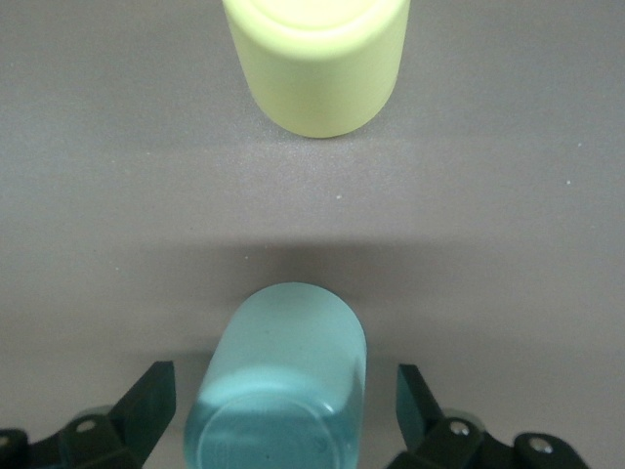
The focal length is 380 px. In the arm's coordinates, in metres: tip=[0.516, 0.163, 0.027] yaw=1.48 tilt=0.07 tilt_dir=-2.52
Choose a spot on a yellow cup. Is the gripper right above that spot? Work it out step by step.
Yellow cup: pixel (317, 59)
Going straight down, the gripper lands at: (290, 373)
Offset right in the image: about 0.016 m
Offset up in the image: about 0.114 m
Image right, in the arm's axes = (cos(yaw), sin(yaw)) = (cos(1.48), sin(1.48)) = (0.091, 0.996)
Image up, in the arm's axes = (-sin(yaw), cos(yaw)) = (-0.996, 0.091)
Move = offset right * image right + offset up * image up = 0.016 * (0.091, 0.996) + 0.114 * (-0.996, 0.091) = (-0.112, 0.026) m
New position = tip + move = (0.516, 0.163) + (-0.112, 0.026) = (0.404, 0.189) m
Distance to move = sqrt((-0.112)^2 + 0.026^2) = 0.115 m
Lined up (within 0.02 m)? 0.115 >= 0.02, so no
